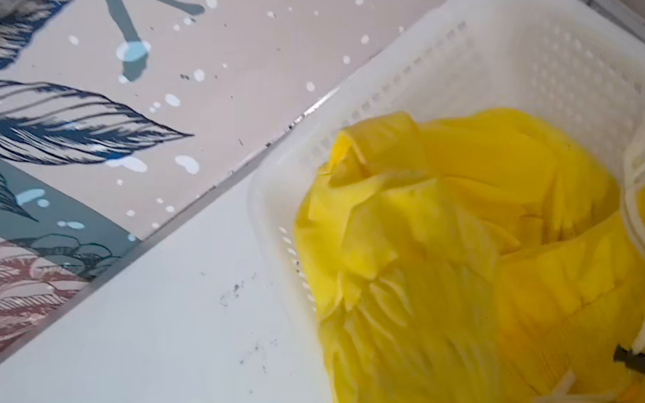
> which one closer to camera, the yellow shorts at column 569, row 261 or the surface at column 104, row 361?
The yellow shorts at column 569, row 261.
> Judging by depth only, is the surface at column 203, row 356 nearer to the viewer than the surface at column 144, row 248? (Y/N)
Y.
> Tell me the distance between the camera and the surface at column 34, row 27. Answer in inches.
18.4 in.
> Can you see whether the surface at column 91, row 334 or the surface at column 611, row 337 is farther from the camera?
The surface at column 91, row 334.
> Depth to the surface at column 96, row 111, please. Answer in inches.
20.9 in.
